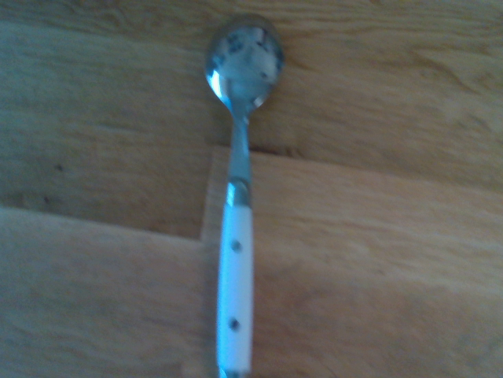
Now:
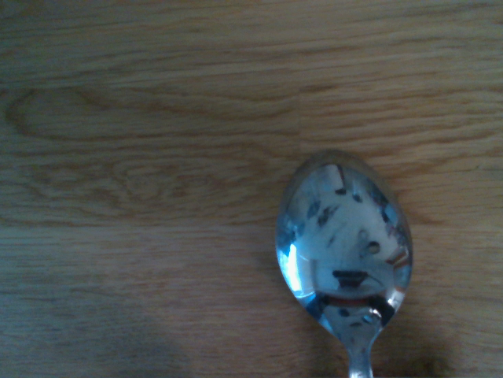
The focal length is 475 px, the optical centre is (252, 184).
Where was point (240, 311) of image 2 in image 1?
[181, 100]
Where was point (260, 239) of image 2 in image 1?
[201, 60]
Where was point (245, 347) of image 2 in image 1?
[180, 120]
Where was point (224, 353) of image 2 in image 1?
[167, 122]
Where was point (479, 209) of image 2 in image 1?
[335, 64]
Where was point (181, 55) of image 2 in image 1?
out of view
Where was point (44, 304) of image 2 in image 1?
[65, 76]
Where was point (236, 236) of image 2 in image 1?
[187, 56]
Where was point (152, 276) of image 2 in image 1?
[132, 70]
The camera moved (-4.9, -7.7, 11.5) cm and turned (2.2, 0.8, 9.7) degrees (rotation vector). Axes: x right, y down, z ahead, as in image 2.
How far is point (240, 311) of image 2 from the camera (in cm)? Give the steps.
Same point in image 1: (181, 100)
Lens distortion: small
With the camera's turn undone = (181, 100) rotated by (-2.2, -0.8, -9.7) degrees = (163, 132)
Parallax in y = 132 − 311 = -179 px
Pixels from centre = 132 − 184 = -52 px
Depth = (focal length × move down − pixels from centre × move ahead) ÷ parallax = (475 × (-7.7) − (-52) × 11.5) ÷ (-179) = (-3657.5 − (-598)) ÷ (-179) = -3059.5 ÷ (-179) = 17.1 cm
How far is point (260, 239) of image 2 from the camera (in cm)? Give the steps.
Same point in image 1: (201, 60)
Lens distortion: small
With the camera's turn undone = (201, 60) rotated by (-2.2, -0.8, -9.7) degrees = (176, 90)
Parallax in y = 90 − 239 = -149 px
Pixels from centre = 90 − 184 = -94 px
Depth = (focal length × move down − pixels from centre × move ahead) ÷ parallax = (475 × (-7.7) − (-94) × 11.5) ÷ (-149) = (-3657.5 − (-1081)) ÷ (-149) = -2576.5 ÷ (-149) = 17.3 cm
